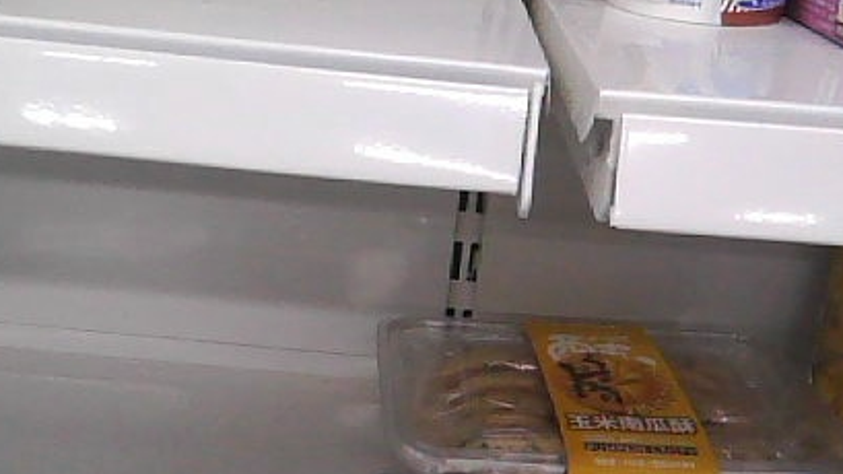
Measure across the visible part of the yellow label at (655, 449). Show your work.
Physical size ~ 7.2 cm
Opposite edges: (568, 456), (709, 445)
Size in pixels = sqrt((709 - 568)**2 + (456 - 445)**2) = 141 px
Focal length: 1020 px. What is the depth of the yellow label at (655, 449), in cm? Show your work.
Depth = focal length * physical size / size in pixels = 1020 * 7.2 / 141 = 52.1 cm
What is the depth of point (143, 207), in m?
0.666
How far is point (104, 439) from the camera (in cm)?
62.0
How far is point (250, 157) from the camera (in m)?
0.278
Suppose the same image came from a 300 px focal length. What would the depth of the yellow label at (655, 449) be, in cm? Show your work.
Depth = focal length * physical size / size in pixels = 300 * 7.2 / 141 = 15.3 cm
